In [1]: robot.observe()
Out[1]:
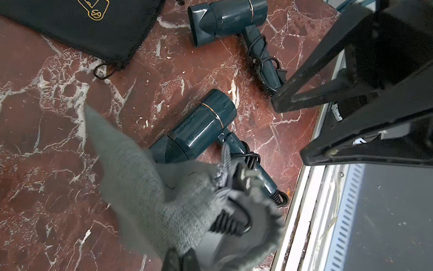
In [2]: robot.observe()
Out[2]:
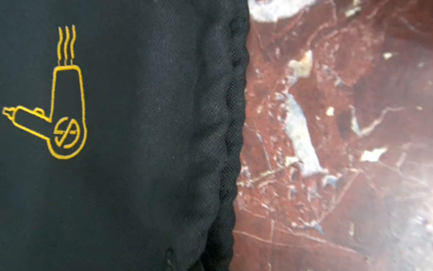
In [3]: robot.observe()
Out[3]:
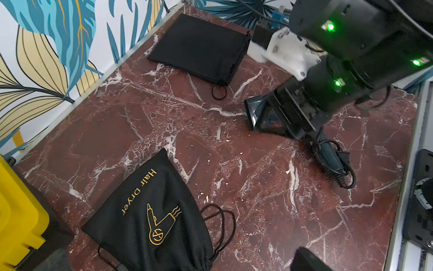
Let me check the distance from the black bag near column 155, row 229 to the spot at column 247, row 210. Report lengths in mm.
~186 millimetres
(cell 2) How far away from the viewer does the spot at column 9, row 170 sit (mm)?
~120 millimetres
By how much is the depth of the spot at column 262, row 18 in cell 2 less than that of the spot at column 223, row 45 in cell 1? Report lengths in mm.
381 millimetres
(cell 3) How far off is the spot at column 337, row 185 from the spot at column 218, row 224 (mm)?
~259 millimetres
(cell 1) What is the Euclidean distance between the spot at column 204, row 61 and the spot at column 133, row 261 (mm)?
~369 millimetres
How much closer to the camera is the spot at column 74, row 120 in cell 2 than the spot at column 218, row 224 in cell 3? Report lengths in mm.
331 millimetres
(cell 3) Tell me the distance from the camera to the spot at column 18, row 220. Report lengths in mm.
~252 millimetres
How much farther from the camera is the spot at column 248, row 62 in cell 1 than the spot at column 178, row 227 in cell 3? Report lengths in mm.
126 millimetres
